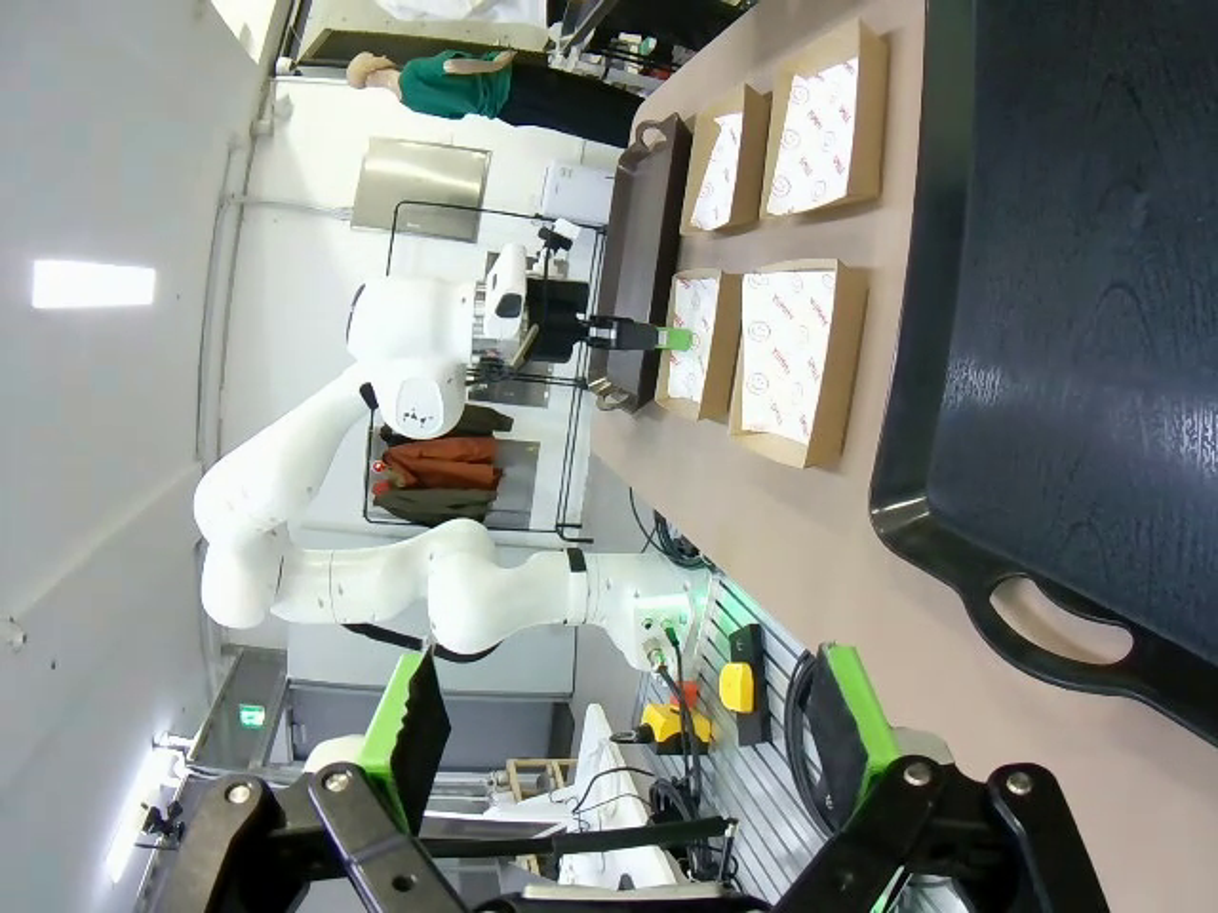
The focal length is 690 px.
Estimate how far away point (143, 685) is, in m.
2.944
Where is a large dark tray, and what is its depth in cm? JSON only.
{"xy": [1047, 455], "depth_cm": 28.1}
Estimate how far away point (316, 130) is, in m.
3.852
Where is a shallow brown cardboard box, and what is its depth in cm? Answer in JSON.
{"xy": [823, 447], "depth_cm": 46.6}
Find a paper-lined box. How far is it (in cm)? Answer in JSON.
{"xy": [705, 303], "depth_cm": 66.6}
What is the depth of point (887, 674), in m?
0.391
